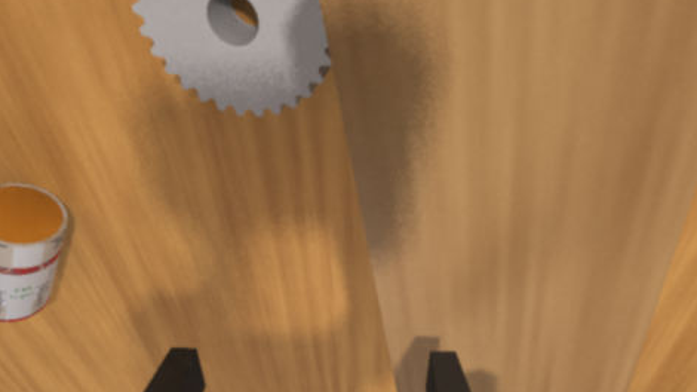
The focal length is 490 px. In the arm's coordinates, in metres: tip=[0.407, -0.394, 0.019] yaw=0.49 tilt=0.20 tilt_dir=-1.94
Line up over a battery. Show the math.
Battery: at (21, 250)
Spot straight below the gripper: (370, 163)
Gap right in the image ≈ -0.133 m
Gap up in the image ≈ -0.037 m
Image right, in the arm's axes = (cos(yaw), sin(yaw)) = (cos(0.49), sin(0.49)) = (0.882, 0.471)
Image up, in the arm's axes = (-sin(yaw), cos(yaw)) = (-0.471, 0.882)
Move = gap right · image right + gap up · image up = -0.133 · (0.882, 0.471) + (-0.037) · (-0.471, 0.882) = (-0.100, -0.095) m
Goal = tip + move = (0.407, -0.394) + (-0.100, -0.095) = (0.307, -0.489) m
Distance to move = √((-0.100)² + (-0.095)²) = 0.138 m
Lined up to begin with (within 0.02 m)? 0.138 ≥ 0.02, so no
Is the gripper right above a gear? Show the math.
Gear: at (223, 37)
Spot straight below the gripper: (370, 163)
Gap right in the image ≈ -0.041 m
Gap up in the image ≈ 0.047 m
Image right, in the arm's axes = (cos(yaw), sin(yaw)) = (cos(0.49), sin(0.49)) = (0.882, 0.471)
Image up, in the arm's axes = (-sin(yaw), cos(yaw)) = (-0.471, 0.882)
Move = gap right · image right + gap up · image up = -0.041 · (0.882, 0.471) + 0.047 · (-0.471, 0.882) = (-0.058, 0.022) m
Goal = tip + move = (0.407, -0.394) + (-0.058, 0.022) = (0.349, -0.372) m
Distance to move = √((-0.058)² + 0.022²) = 0.062 m
Lined up (within 0.02 m)? 0.062 ≥ 0.02, so no
